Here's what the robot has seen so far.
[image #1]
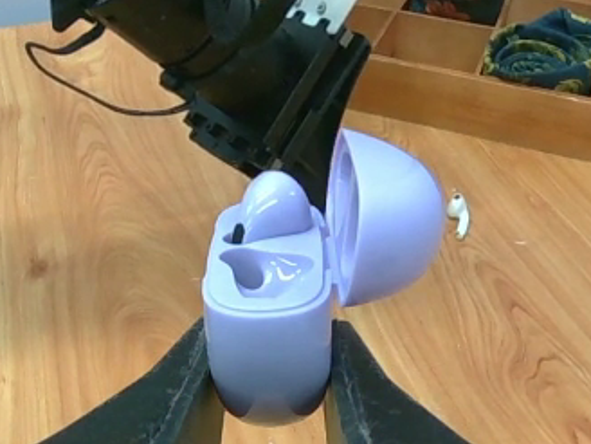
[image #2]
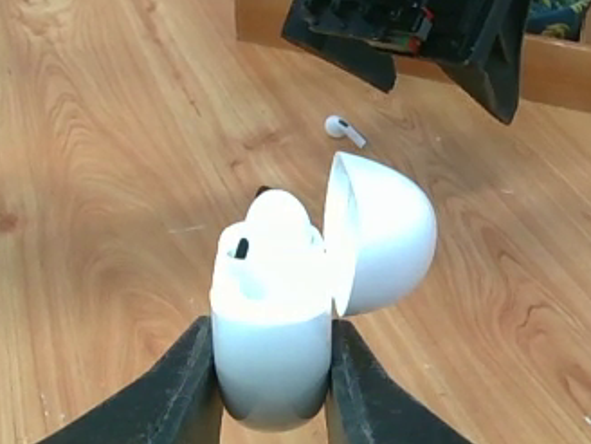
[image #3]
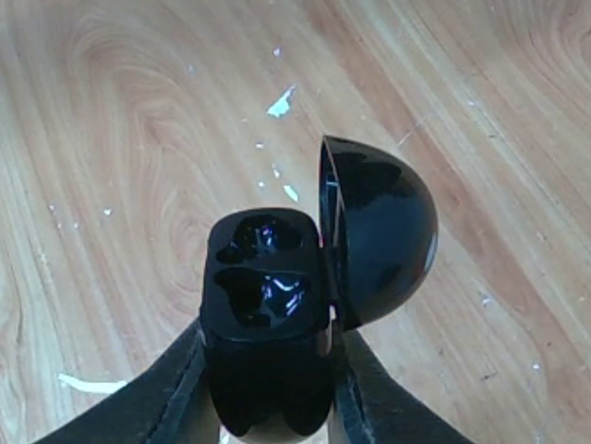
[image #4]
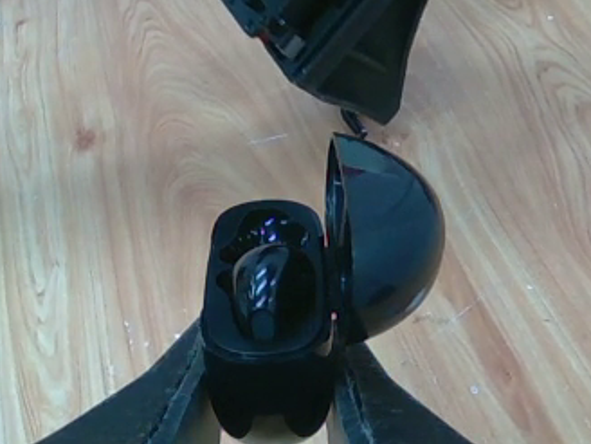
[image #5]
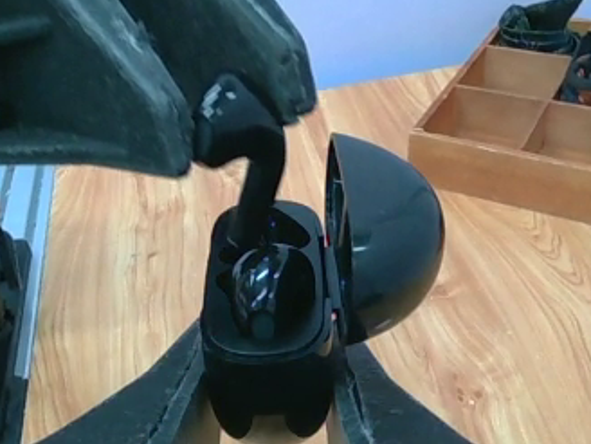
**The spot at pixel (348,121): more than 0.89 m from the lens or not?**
No

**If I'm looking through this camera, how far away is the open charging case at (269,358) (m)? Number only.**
0.100

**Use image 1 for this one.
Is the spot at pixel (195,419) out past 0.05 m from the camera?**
Yes

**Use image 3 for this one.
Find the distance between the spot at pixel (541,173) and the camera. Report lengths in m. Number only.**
0.273

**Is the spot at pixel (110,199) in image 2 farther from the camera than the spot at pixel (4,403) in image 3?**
Yes

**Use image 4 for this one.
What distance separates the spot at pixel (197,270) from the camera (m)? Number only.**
0.336

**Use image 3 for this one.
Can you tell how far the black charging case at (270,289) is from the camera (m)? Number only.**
0.117

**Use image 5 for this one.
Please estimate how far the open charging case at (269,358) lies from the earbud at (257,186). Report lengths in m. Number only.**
0.028

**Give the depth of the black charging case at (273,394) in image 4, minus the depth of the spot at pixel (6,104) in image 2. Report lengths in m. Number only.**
-0.389

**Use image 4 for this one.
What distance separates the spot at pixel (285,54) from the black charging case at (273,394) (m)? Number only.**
0.198

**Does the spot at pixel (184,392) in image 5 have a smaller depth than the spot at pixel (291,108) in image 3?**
Yes

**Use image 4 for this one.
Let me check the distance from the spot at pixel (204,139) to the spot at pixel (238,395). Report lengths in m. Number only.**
0.292

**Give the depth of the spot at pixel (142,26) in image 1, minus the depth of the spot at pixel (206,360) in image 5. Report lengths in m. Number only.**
0.208

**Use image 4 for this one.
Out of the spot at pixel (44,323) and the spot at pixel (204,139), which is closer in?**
spot at pixel (44,323)

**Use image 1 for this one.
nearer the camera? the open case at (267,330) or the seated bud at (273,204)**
open case

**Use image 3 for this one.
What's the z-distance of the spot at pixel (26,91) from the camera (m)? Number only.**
0.331

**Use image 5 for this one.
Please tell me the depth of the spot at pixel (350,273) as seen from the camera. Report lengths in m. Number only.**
0.099

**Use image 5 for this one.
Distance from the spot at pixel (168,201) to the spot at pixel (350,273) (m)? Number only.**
0.529

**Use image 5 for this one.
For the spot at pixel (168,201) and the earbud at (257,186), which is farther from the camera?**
spot at pixel (168,201)

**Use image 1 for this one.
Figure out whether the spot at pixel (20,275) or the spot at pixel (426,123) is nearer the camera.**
spot at pixel (20,275)

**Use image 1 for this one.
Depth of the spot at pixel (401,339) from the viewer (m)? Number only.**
0.389

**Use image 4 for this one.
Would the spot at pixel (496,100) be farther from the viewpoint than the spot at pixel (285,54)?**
Yes

